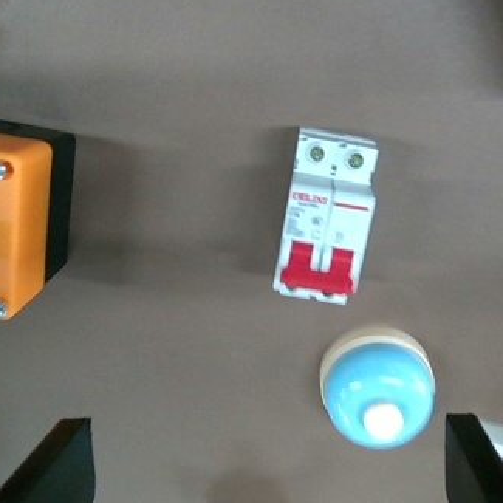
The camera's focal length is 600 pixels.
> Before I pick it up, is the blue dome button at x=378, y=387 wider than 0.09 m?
No.
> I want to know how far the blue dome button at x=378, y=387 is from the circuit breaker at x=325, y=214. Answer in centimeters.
11.0 cm.
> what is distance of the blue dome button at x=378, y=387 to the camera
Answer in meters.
0.310 m.
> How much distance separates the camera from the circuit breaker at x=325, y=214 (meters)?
0.254 m.
